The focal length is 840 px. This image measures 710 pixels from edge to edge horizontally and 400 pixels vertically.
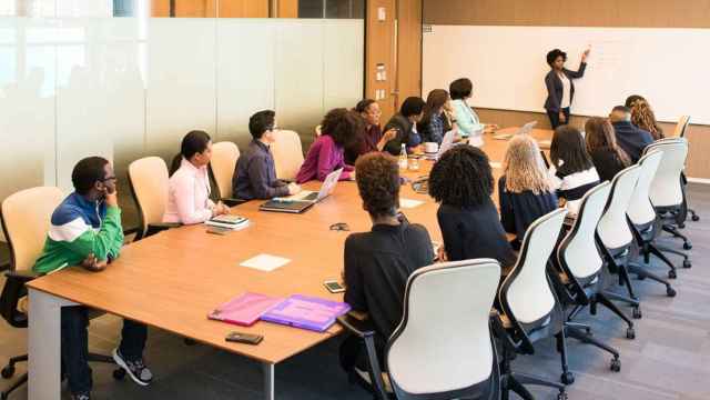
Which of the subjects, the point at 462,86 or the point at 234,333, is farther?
the point at 462,86

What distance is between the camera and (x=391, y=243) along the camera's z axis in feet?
11.2

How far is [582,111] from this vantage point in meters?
11.0

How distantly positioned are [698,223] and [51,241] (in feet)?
20.8

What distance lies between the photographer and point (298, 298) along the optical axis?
11.9 ft

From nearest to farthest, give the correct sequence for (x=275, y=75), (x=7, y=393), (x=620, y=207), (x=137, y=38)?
(x=7, y=393) < (x=620, y=207) < (x=137, y=38) < (x=275, y=75)

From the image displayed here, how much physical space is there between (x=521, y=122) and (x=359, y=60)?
2528mm

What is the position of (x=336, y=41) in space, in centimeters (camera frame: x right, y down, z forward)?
(-22, -189, 1002)

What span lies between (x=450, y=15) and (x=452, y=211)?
838 centimetres

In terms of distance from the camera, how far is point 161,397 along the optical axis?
13.9ft

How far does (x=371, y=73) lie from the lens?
1082 centimetres

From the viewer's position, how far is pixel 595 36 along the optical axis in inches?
427

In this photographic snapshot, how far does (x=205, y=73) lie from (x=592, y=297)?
4323 millimetres

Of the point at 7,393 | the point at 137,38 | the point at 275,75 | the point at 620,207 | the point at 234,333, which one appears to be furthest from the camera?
the point at 275,75

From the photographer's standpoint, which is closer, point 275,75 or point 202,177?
point 202,177

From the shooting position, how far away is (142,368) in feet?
14.3

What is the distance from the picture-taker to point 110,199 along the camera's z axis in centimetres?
415

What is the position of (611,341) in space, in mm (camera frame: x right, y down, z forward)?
(1580, 870, 5152)

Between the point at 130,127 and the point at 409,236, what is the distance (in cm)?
424

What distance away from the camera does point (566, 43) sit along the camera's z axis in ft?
36.3

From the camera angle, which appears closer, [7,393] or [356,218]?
[7,393]

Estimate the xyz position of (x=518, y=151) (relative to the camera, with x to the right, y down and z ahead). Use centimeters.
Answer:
(90, -27, 461)

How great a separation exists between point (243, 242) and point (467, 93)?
5004 mm
